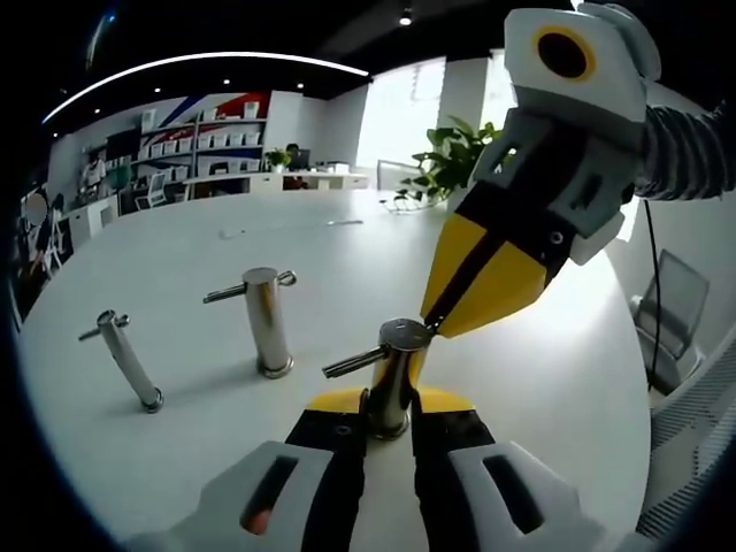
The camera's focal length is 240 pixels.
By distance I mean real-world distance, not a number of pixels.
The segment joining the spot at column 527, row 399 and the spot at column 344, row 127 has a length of 199 inches.
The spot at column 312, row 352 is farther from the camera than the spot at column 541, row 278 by 3 inches.
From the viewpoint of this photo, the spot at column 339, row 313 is 8 inches away.
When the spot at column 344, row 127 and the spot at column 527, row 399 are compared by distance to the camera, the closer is the spot at column 527, row 399.
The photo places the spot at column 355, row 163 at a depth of 156 inches.
